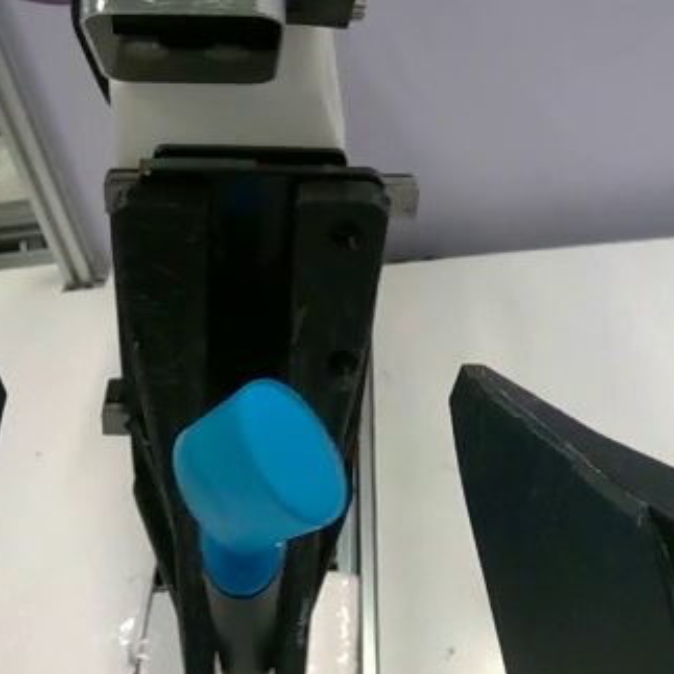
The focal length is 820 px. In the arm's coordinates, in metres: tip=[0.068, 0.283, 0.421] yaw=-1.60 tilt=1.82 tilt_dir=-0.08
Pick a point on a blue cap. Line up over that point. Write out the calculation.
Blue cap: pixel (261, 476)
Where the gripper would land: (278, 580)
Offset right in the image: about 0.008 m, after correcting for the viewing angle (in raw pixels, the point is left of the landing spot)
Offset up in the image: about -0.025 m, after correcting for the viewing angle (in raw pixels, the point is above the landing spot)
Image right, in the arm's axes = (cos(yaw), sin(yaw)) = (cos(-1.60), sin(-1.60)) = (-0.029, -1.000)
Image up, in the arm's axes = (-sin(yaw), cos(yaw)) = (1.000, -0.029)
Move = offset right * image right + offset up * image up = 0.008 * (-0.029, -1.000) + (-0.025) * (1.000, -0.029) = (-0.025, -0.007) m
Target = tip + move = (0.068, 0.283) + (-0.025, -0.007) = (0.043, 0.276) m
Distance to move = sqrt((-0.025)^2 + (-0.007)^2) = 0.026 m
Lined up to begin with (within 0.02 m)? 0.026 >= 0.02, so no
